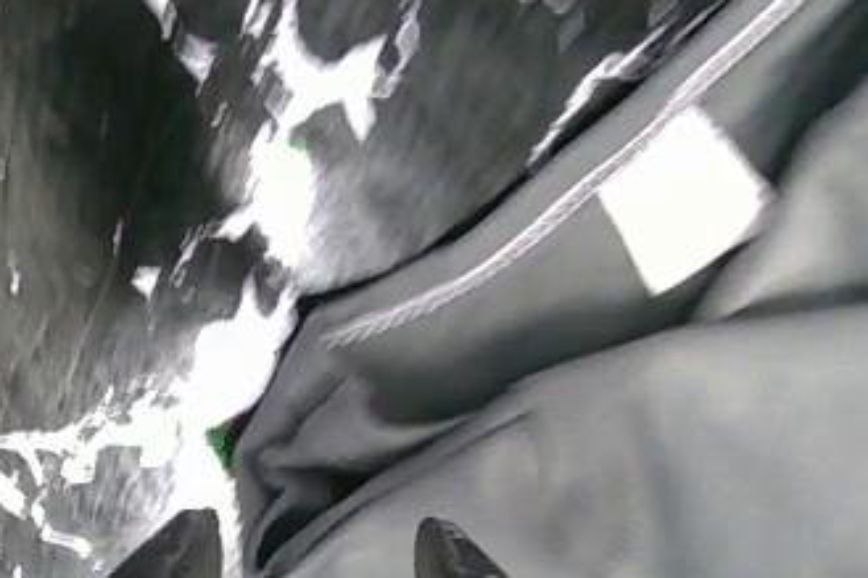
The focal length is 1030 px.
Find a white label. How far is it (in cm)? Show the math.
Pixel: (687, 196)
Edge pixels: (626, 246), (739, 156)
Span in the image = sqrt((739 - 626)^2 + (246 - 156)^2) = 144 px
True span: about 2.7 cm
Depth = focal length * true span / span in the image = 1030 * 2.7 / 144 = 19.3 cm
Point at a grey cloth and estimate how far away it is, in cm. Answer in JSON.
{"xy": [845, 473], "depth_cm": 24.0}
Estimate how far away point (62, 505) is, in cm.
19.4
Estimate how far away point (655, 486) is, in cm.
22.8
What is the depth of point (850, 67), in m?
0.194
